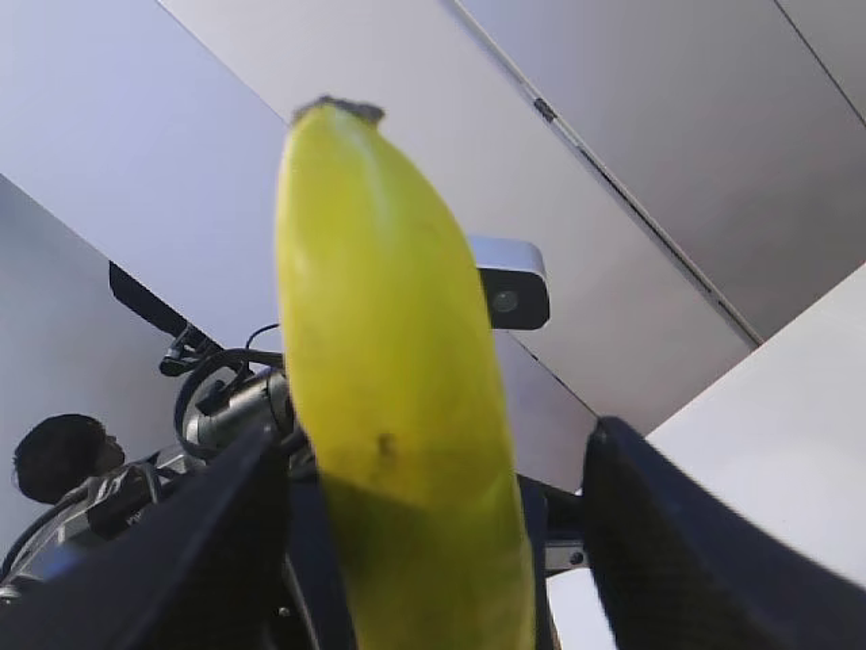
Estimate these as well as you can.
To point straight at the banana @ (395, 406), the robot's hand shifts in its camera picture up.
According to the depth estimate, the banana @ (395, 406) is 10 centimetres from the camera.
